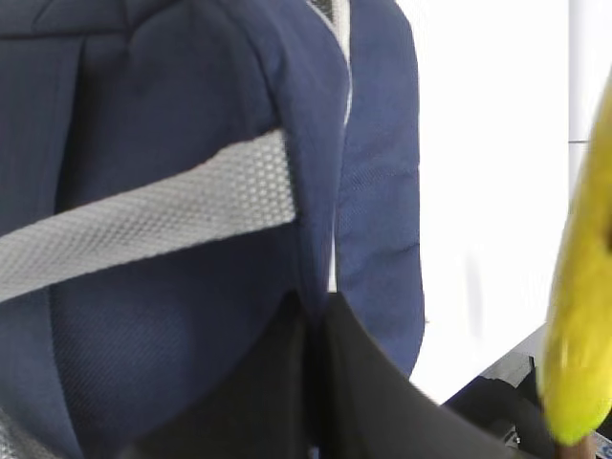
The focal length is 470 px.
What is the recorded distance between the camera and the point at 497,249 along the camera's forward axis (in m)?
0.644

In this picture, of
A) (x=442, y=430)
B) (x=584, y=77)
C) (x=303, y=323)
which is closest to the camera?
(x=442, y=430)

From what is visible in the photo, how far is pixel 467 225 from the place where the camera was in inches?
23.35

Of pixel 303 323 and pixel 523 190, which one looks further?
pixel 523 190

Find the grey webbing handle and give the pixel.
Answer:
(143, 221)

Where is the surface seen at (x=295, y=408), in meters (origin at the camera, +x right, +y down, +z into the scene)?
(-0.002, 0.029, 0.069)

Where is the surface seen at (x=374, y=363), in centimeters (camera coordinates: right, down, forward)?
(1.2, 2.6, 8.3)

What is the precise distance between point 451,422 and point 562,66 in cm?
80.7

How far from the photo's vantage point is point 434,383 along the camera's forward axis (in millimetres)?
573

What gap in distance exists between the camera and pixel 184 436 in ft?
0.191

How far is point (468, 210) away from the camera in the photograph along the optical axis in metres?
0.592

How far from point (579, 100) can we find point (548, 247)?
0.795ft

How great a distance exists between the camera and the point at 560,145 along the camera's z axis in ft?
2.439

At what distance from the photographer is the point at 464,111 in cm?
57.2

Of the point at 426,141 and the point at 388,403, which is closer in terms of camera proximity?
the point at 388,403

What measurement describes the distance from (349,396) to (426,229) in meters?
0.489

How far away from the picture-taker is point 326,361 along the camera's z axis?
9.2cm

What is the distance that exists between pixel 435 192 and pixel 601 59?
1.356ft
